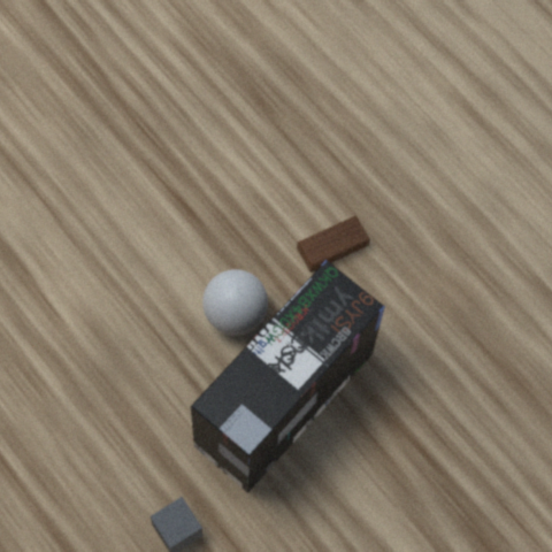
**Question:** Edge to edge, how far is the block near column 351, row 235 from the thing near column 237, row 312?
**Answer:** ~38 mm

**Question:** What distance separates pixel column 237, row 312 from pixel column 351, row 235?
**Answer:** ~104 mm

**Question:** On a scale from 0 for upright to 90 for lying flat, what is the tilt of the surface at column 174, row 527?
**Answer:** ~90 degrees

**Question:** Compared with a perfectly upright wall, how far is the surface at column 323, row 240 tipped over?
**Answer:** ~90 degrees

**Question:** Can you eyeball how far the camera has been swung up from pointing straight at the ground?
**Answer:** ~22 degrees

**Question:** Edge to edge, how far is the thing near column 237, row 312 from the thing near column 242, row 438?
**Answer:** ~19 mm

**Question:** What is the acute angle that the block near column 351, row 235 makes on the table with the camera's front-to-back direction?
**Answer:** ~59 degrees

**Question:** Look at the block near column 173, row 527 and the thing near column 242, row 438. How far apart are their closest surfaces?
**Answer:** ~33 mm

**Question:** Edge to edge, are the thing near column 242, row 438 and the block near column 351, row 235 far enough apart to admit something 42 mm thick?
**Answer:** nope

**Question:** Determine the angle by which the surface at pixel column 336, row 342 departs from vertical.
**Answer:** ~90 degrees

